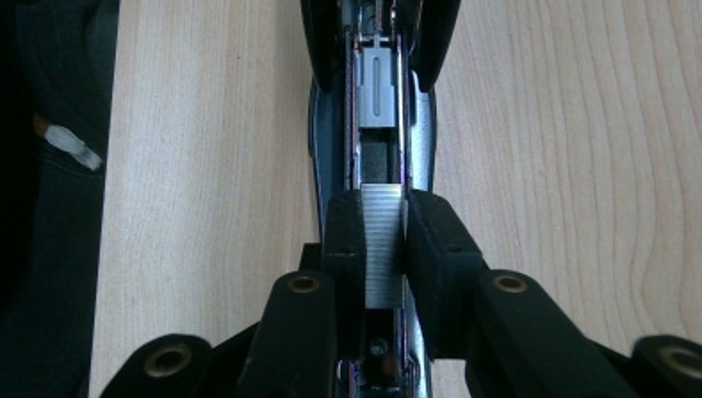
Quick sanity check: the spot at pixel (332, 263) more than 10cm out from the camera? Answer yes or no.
No
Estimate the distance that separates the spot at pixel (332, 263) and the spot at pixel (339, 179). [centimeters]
7.4cm
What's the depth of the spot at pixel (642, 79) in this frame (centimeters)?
17.4cm
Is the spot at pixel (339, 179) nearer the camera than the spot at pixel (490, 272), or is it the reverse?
The spot at pixel (490, 272)
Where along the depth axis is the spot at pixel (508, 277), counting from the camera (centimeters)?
7.2cm
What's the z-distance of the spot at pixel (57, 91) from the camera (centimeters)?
25.7cm
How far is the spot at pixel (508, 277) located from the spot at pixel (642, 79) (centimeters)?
16.1cm
